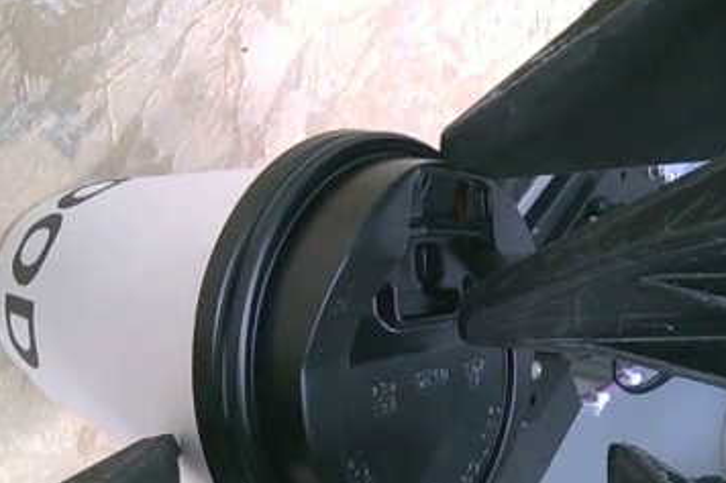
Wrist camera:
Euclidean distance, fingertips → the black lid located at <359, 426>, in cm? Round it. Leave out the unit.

1

